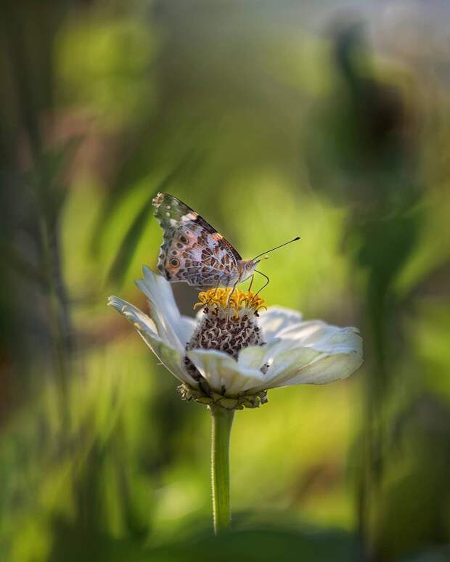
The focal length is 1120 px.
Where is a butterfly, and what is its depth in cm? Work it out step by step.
Pixel: (196, 248)
Opposite edges: (152, 202), (236, 283)
Span in the image = √((236 - 152)² + (283 - 202)²) = 117 px
Actual span ≈ 3.5 cm
Distance from the camera = focal length · actual span / span in the image = 1120 · 3.5 / 117 = 33.5 cm
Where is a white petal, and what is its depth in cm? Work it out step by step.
Pixel: (316, 355)
Opposite edges: (268, 369), (361, 341)
Span in the image = √((361 - 268)² + (369 - 341)²) = 97 px
Actual span ≈ 2.6 cm
Distance from the camera = focal length · actual span / span in the image = 1120 · 2.6 / 97 = 30.0 cm
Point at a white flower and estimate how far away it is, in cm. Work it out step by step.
Pixel: (239, 345)
Opposite edges: (108, 303), (358, 364)
Span in the image = √((358 - 108)² + (364 - 303)²) = 257 px
Actual span ≈ 7.1 cm
Distance from the camera = focal length · actual span / span in the image = 1120 · 7.1 / 257 = 30.9 cm
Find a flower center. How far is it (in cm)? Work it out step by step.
Pixel: (226, 322)
Opposite edges: (185, 361), (257, 295)
Span in the image = √((257 - 185)² + (361 - 295)²) = 98 px
Actual span ≈ 2.9 cm
Distance from the camera = focal length · actual span / span in the image = 1120 · 2.9 / 98 = 33.1 cm
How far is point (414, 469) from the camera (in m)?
0.424
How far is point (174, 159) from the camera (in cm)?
26.6
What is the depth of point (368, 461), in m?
0.305
